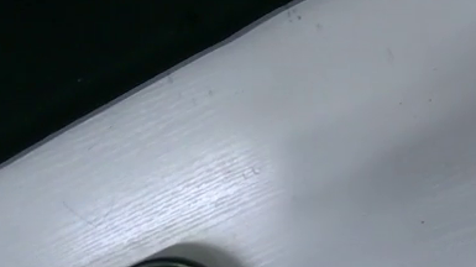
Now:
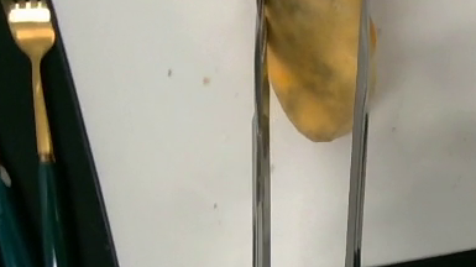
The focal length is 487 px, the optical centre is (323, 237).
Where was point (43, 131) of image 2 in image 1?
out of view
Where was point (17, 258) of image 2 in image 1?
out of view
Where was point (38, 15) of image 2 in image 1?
out of view
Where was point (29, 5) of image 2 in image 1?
out of view
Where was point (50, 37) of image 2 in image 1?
out of view
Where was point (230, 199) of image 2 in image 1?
out of view
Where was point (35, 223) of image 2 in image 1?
out of view
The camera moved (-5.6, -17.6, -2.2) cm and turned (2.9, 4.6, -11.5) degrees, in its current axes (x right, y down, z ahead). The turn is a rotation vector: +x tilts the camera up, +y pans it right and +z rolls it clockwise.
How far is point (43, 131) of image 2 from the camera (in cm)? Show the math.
In image 1: out of view, so can't triangulate
Depth ≈ 23.8 cm
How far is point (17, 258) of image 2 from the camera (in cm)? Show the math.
In image 1: out of view, so can't triangulate
Depth ≈ 24.4 cm
